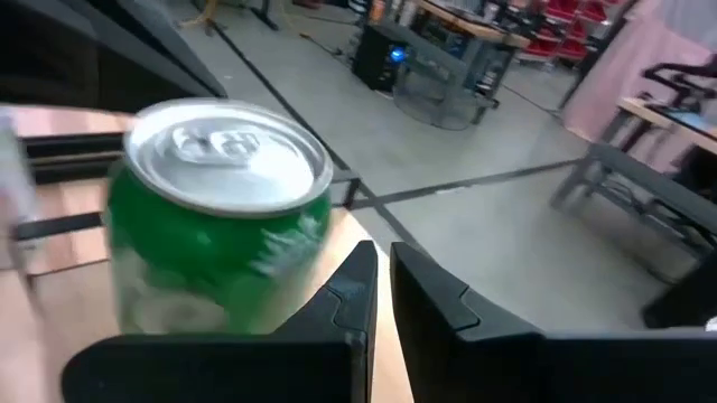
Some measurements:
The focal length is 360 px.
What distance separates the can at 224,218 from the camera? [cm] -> Approximately 10.3 centimeters.
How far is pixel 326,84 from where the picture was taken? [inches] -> Roughly 127.0 inches from the viewpoint.
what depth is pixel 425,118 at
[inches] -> Around 125.3 inches.
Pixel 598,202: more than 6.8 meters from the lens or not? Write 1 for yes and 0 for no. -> 0
